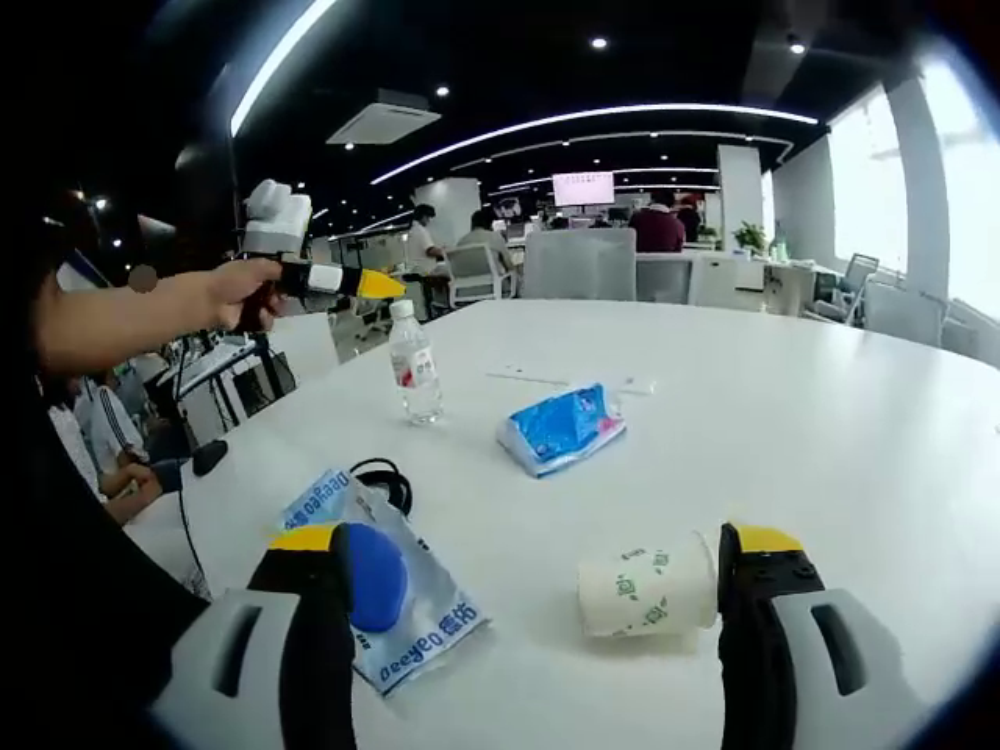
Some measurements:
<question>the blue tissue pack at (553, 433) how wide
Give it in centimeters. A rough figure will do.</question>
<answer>8</answer>
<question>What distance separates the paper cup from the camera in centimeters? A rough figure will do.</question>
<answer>16</answer>
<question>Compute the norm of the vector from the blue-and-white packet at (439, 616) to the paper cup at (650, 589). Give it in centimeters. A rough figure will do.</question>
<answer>15</answer>
